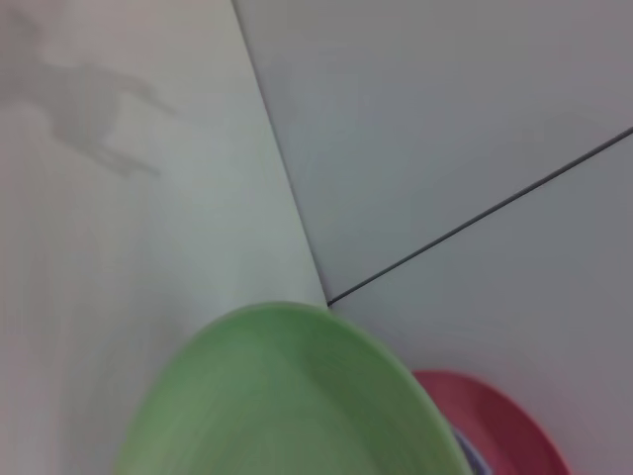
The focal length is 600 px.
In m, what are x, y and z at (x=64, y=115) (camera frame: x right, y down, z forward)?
(-0.201, -0.096, 0.470)

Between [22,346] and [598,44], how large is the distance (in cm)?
42.2

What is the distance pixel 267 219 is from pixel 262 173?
5.3 centimetres

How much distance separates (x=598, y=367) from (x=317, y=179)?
30.6cm

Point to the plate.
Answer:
[288,397]

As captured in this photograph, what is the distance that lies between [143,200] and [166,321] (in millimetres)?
103

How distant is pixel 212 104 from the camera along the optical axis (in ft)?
1.956

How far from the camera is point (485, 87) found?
468 mm

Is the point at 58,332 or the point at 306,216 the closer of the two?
the point at 58,332

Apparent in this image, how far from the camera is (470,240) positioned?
474mm

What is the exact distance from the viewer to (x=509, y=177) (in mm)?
452

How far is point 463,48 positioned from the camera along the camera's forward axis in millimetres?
484

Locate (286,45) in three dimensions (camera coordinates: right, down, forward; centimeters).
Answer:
(-3.9, -20.6, 63.8)

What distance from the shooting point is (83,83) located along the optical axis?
0.497 m

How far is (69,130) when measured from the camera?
467 millimetres

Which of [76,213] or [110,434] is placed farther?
[76,213]

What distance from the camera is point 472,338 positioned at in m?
0.470

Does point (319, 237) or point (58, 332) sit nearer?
point (58, 332)
